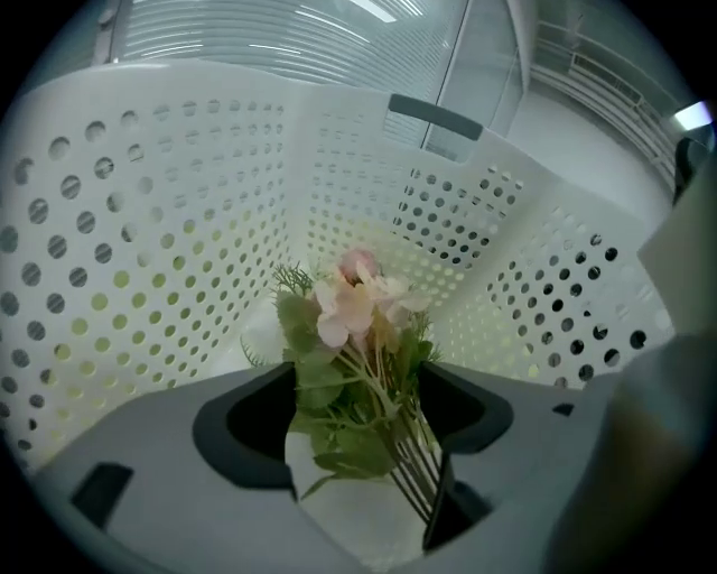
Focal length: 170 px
1. I want to know how far the surface at (453, 140) is from the camera. Use cm.
about 79.4 cm
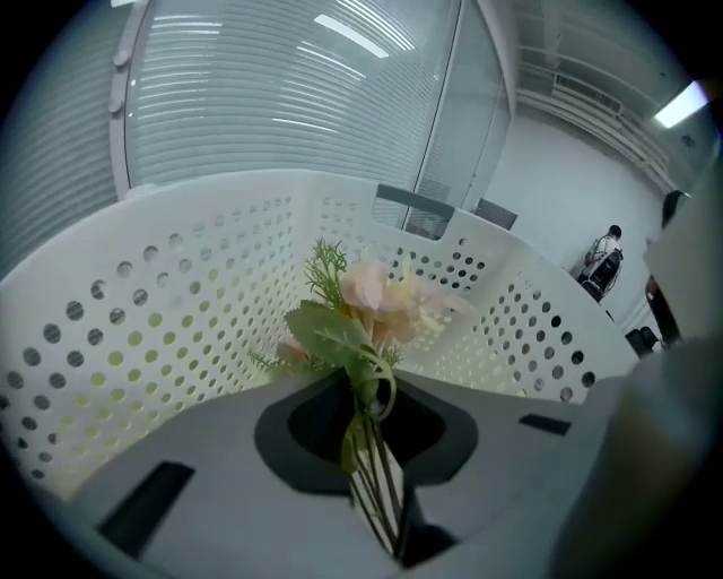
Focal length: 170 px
2. I want to know how far the surface at (443, 157) is from the camera. Use cm.
about 83.3 cm
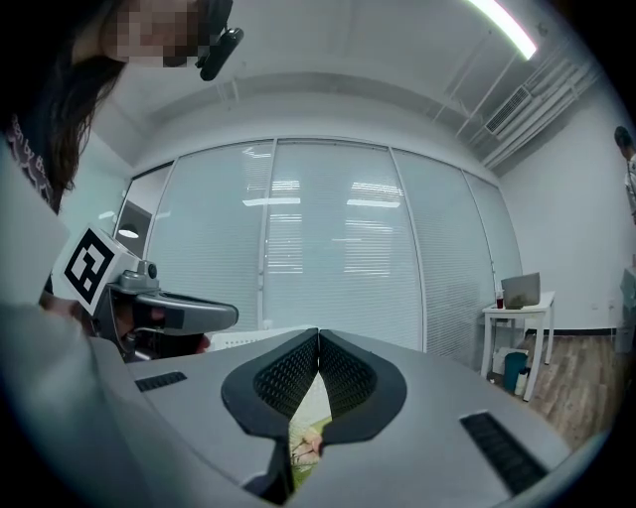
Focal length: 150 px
3. I want to know how far the surface at (238, 149) is from the camera. Use cm.
about 107.6 cm
